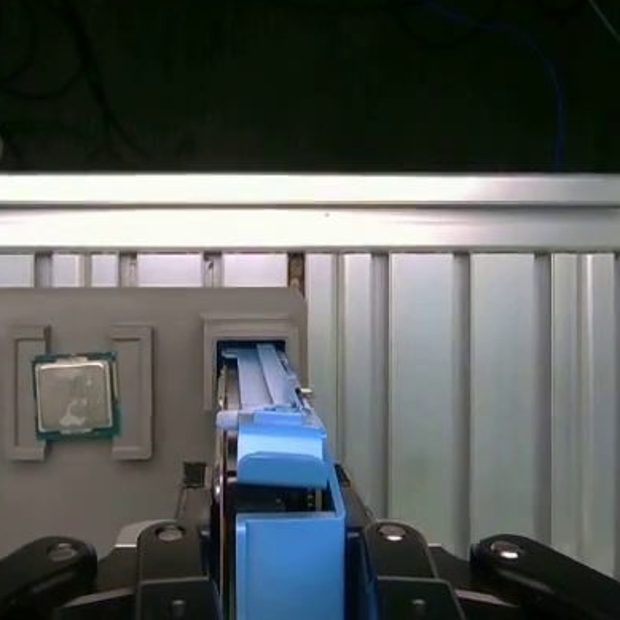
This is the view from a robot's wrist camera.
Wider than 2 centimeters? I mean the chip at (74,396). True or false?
true
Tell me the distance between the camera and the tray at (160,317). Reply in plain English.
The distance from the camera to the tray at (160,317) is 28.6 centimeters.
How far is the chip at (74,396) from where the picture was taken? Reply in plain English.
As far as I can tell, the chip at (74,396) is 27.5 centimeters from the camera.
